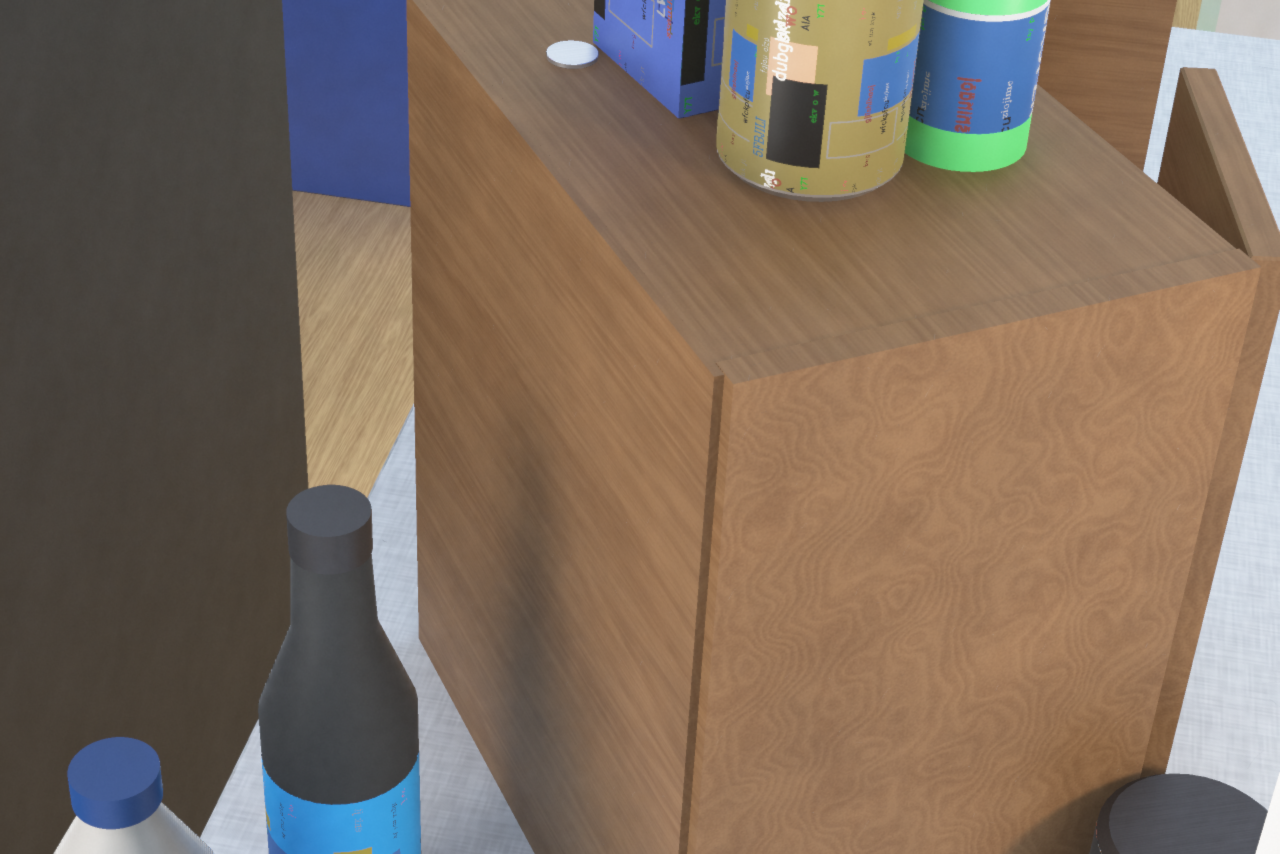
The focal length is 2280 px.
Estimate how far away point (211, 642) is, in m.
1.904
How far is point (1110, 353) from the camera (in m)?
0.751
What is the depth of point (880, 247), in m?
0.759
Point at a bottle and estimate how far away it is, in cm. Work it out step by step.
Pixel: (338, 697)
Endpoints: (270, 672), (404, 668)
Apparent span = sqrt((404 - 270)^2 + (672 - 668)^2) = 134 px
Actual span: about 4.9 cm
Distance = focal length * actual span / apparent span = 2280 * 4.9 / 134 = 83.4 cm
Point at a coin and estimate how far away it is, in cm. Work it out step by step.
Pixel: (572, 54)
Endpoints: (546, 55), (598, 55)
Apparent span = 598 - 546 = 52 px
Actual span: about 2.0 cm
Distance = focal length * actual span / apparent span = 2280 * 2.0 / 52 = 87.7 cm
